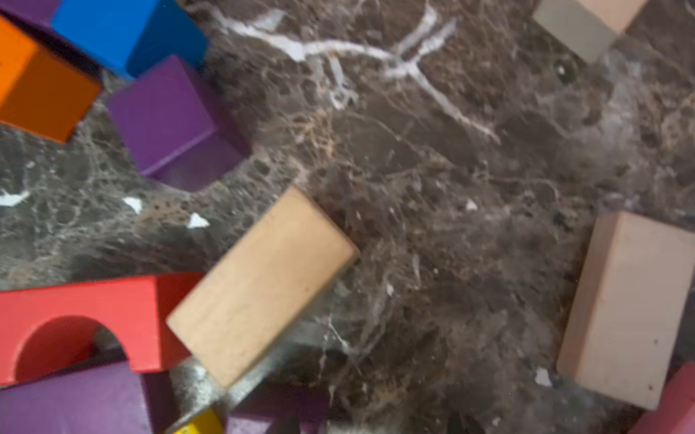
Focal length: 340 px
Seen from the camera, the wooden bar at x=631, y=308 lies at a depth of 4.4 inches.
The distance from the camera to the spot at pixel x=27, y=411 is 5.2 inches.
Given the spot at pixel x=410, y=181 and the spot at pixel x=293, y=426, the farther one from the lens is the spot at pixel x=410, y=181.
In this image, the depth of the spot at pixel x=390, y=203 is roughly 5.4 inches.
